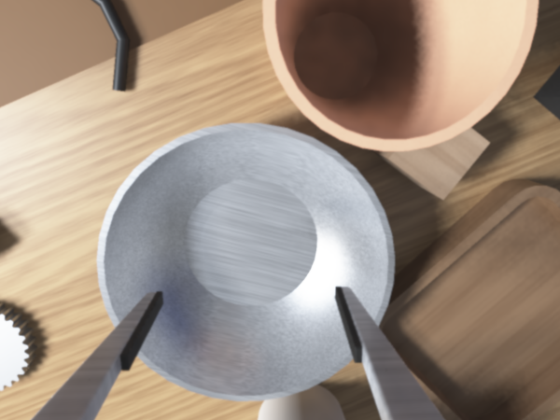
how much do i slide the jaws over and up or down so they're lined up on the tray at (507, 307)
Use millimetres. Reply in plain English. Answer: Move 141 mm to the right and 45 mm down.
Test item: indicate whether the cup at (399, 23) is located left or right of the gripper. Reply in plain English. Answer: My answer: right.
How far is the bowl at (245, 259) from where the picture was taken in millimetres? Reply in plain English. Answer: Around 207 mm.
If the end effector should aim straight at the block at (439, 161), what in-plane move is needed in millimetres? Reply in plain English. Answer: That's 83 mm to the right and 44 mm up.
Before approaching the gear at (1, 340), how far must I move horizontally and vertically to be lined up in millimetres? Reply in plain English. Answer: Shift 137 mm to the left and 56 mm down.
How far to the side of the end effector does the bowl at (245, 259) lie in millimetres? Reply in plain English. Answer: Probably 6 mm to the left.
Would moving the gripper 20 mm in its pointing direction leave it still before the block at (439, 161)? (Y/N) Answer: Y
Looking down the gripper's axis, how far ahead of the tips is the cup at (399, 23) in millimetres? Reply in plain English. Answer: 33 mm or so.
